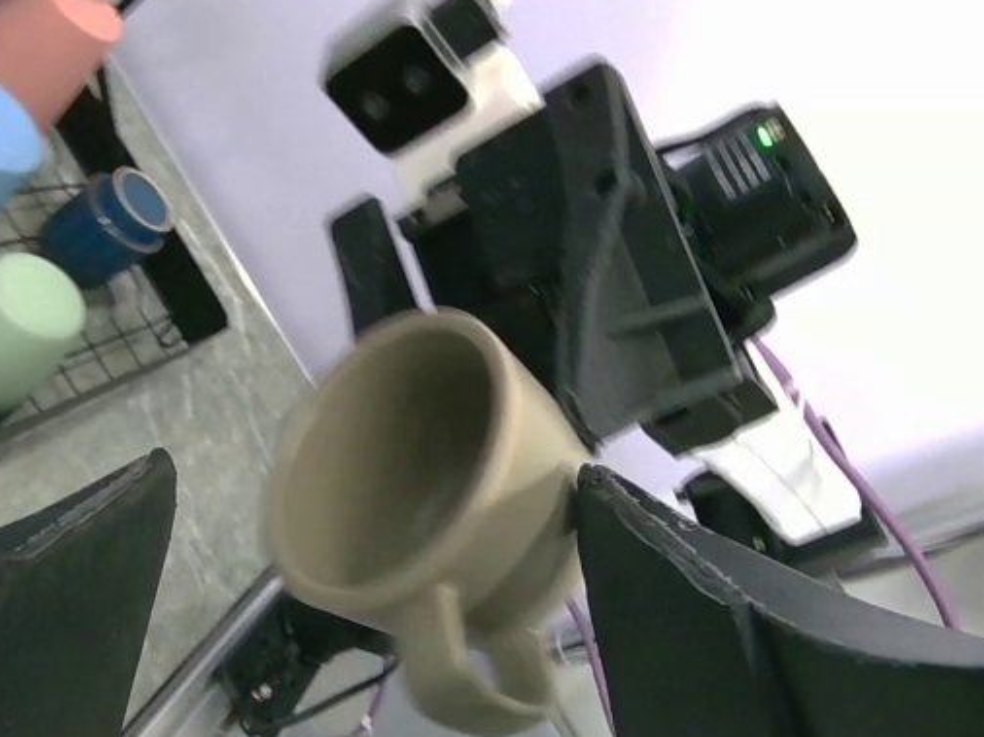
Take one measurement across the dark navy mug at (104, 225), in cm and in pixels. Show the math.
Real size ≈ 6.1 cm
Edges: (76, 195), (139, 261)
Size in pixels = √((139 - 76)² + (261 - 195)²) = 91 px
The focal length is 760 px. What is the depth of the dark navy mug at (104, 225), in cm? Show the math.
Depth = focal length × real size / size in pixels = 760 × 6.1 / 91 = 50.9 cm
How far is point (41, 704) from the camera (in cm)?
9.7
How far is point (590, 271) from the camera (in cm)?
18.7
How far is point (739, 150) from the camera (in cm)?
28.0
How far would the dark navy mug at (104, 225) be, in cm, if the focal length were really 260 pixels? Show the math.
Depth = focal length × real size / size in pixels = 260 × 6.1 / 91 = 17.4 cm
